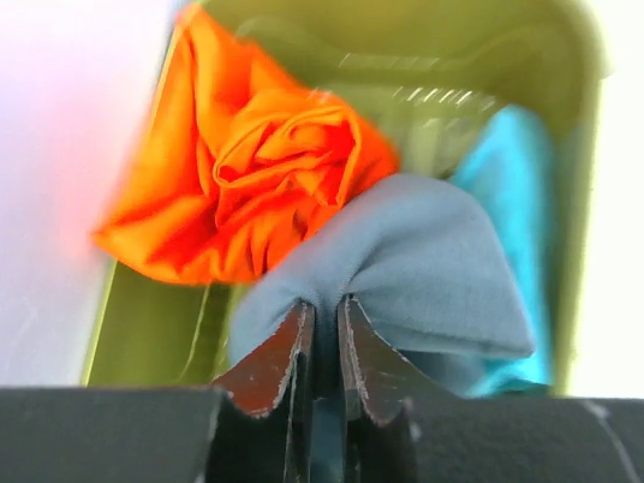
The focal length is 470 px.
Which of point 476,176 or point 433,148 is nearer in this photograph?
point 476,176

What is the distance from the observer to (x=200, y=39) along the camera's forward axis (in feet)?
1.126

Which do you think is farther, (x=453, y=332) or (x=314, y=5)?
(x=314, y=5)

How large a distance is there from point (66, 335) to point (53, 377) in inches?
1.03

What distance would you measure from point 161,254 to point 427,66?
0.252 meters

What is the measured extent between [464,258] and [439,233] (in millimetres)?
11

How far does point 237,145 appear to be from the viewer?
32.3 centimetres

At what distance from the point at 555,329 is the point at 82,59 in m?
0.306

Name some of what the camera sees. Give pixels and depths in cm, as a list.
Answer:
- slate blue-grey t-shirt (415, 263): 14.0 cm
- orange-red t-shirt (246, 167): 33.1 cm
- teal t-shirt (523, 186): 28.9 cm

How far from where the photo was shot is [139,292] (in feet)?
1.136

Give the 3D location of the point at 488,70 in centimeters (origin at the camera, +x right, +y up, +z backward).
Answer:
(12.7, 13.1, -35.7)

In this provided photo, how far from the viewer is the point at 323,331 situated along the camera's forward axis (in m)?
0.128

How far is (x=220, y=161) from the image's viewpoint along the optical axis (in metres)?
0.323

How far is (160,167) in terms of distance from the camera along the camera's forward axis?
33.5cm

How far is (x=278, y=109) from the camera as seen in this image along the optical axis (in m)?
0.326

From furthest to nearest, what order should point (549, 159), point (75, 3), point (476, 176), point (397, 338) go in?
1. point (476, 176)
2. point (549, 159)
3. point (75, 3)
4. point (397, 338)

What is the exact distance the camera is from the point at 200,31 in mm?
345

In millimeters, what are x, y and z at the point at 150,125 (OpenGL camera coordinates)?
(-123, 83, -339)
